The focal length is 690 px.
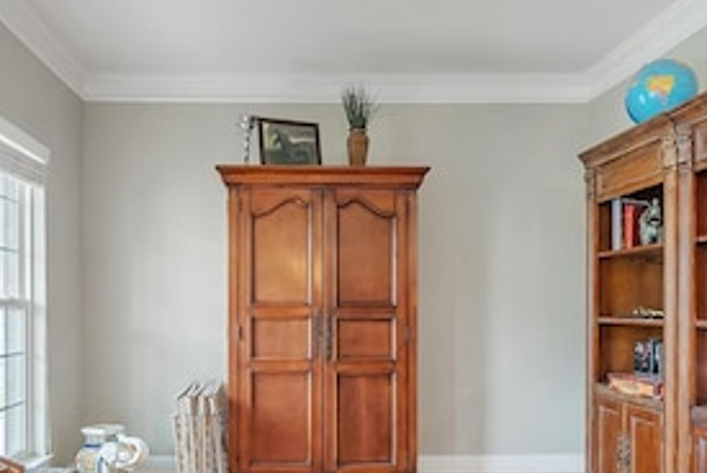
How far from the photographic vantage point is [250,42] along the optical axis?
3988mm

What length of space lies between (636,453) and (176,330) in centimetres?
281

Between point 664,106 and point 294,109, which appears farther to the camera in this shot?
point 294,109

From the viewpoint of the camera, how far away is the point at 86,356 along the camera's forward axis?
4.37 meters

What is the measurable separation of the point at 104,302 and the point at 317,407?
1.65 metres

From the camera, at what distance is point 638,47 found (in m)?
4.14

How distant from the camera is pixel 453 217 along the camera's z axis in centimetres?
470

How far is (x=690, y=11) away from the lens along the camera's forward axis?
366 centimetres

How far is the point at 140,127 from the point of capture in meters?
4.56

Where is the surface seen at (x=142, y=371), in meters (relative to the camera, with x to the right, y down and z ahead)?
(-1.41, 0.91, 4.41)

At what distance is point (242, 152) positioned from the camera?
4577mm

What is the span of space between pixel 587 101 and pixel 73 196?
11.2 feet

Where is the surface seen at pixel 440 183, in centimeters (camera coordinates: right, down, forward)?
(56, -33, 470)

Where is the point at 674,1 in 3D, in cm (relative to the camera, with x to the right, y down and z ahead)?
(156, -113, 365)

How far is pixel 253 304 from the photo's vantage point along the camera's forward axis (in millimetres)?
3907

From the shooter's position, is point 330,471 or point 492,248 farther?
point 492,248

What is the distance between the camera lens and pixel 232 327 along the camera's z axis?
3873 mm

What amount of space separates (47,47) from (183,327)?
1.87 metres

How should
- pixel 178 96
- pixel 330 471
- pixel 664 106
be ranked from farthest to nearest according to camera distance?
pixel 178 96 > pixel 330 471 > pixel 664 106

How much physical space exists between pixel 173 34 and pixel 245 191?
94 centimetres

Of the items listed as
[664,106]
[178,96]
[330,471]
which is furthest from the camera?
[178,96]

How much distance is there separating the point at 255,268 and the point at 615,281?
6.46ft

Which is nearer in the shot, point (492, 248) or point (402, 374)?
point (402, 374)
